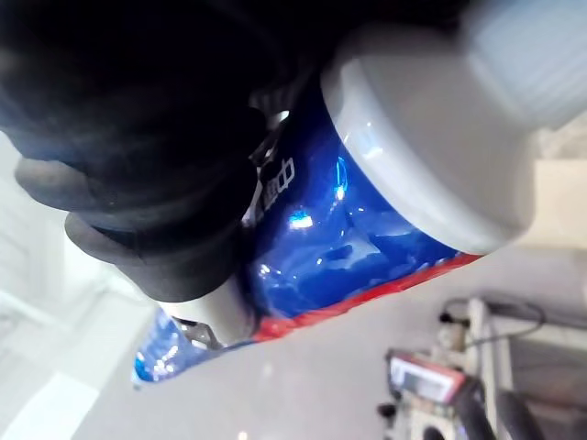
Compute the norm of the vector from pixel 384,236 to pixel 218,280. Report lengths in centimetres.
About 5.9 cm.
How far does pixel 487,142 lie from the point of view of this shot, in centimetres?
Its depth is about 6.6 cm.
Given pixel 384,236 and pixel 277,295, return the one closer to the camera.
Pixel 384,236 is in front.
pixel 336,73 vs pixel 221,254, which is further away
Probably pixel 221,254.
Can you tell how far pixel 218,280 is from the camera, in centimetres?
About 10.0 cm from the camera.
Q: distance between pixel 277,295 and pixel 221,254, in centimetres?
Estimated: 2.7 cm.
